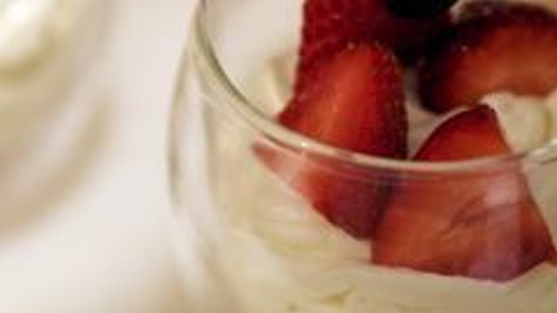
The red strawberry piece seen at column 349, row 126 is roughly 0.023 metres across.
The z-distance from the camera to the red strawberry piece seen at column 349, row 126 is 0.606 metres.
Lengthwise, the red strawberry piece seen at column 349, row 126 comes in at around 0.032 metres.
